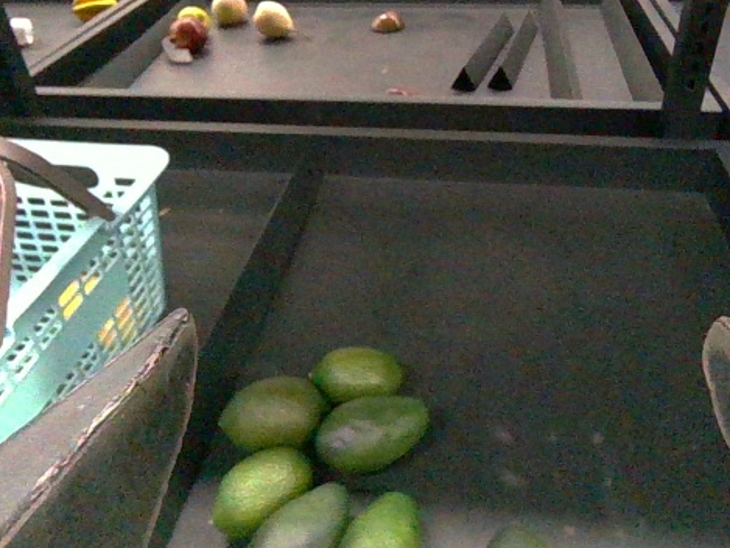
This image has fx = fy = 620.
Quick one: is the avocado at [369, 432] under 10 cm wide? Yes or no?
yes
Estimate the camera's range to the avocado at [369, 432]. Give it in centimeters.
51.3 cm
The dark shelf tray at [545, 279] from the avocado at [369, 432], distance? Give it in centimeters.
30.9 cm
